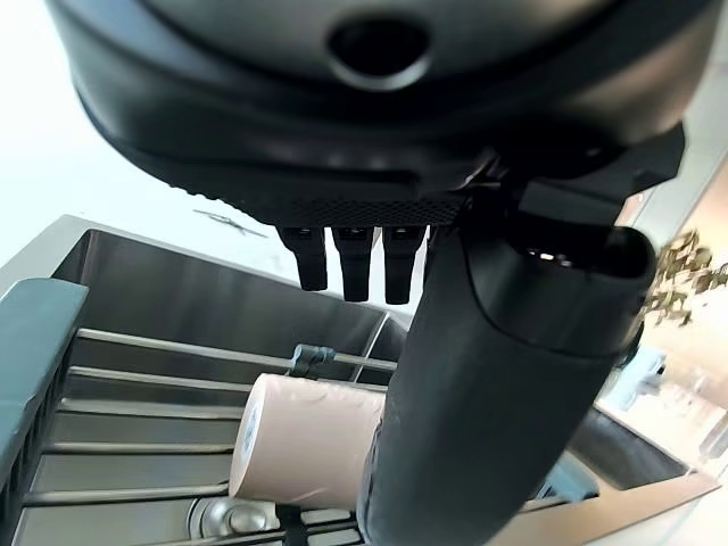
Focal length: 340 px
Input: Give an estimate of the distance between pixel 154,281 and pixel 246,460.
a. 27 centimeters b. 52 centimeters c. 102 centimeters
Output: a. 27 centimeters
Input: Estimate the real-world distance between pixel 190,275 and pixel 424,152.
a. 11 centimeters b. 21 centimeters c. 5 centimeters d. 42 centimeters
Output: d. 42 centimeters
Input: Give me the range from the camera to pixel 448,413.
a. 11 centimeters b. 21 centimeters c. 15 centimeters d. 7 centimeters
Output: d. 7 centimeters
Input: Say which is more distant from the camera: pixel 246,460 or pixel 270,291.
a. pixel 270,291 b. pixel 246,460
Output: a. pixel 270,291
